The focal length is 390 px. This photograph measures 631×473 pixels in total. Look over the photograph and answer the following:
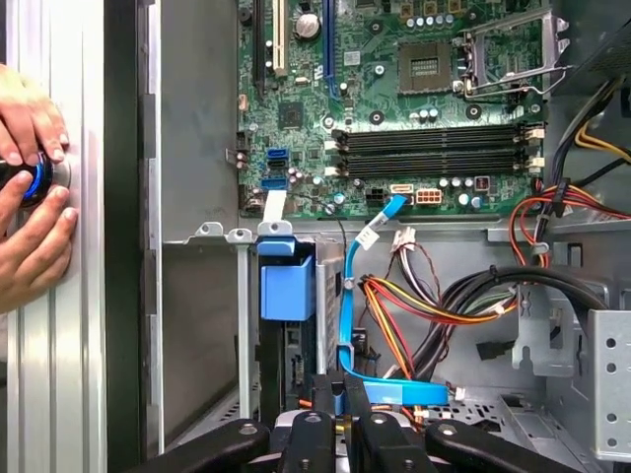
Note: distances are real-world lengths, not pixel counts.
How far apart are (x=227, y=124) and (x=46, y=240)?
214 mm

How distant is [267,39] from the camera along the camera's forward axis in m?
0.330

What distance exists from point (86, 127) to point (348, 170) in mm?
278

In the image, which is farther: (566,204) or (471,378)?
(471,378)

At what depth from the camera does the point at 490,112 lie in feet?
0.986

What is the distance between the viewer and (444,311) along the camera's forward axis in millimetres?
247

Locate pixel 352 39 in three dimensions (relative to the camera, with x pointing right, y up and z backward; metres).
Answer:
(0.031, 0.167, -0.321)

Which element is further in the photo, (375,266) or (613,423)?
(375,266)

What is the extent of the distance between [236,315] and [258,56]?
22.3 centimetres

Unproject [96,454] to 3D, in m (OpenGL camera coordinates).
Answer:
(-0.222, -0.216, -0.390)

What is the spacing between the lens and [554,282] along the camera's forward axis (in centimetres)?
22.9

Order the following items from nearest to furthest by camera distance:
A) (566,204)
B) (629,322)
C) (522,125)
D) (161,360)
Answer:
(629,322) < (161,360) < (566,204) < (522,125)

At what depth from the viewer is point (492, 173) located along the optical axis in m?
0.300

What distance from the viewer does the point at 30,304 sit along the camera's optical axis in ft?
1.329

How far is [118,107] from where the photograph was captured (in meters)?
0.186

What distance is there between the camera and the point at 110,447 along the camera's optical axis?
0.187 meters

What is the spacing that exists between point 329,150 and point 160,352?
0.207 m
